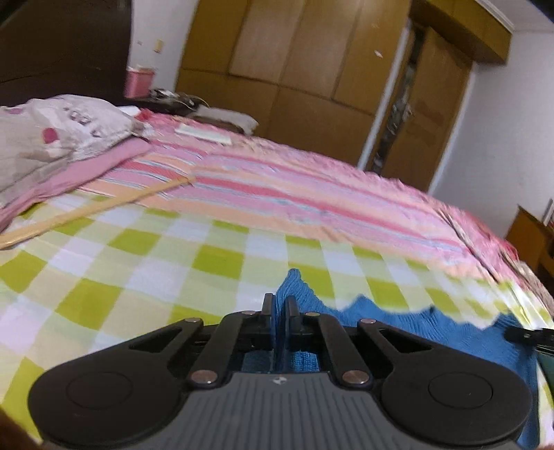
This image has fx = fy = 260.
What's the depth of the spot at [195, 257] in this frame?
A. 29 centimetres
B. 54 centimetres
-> A
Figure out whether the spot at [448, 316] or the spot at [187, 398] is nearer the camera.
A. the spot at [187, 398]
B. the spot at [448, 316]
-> A
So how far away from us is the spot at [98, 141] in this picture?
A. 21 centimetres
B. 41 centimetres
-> B
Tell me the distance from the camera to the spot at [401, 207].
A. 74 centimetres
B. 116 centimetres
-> A
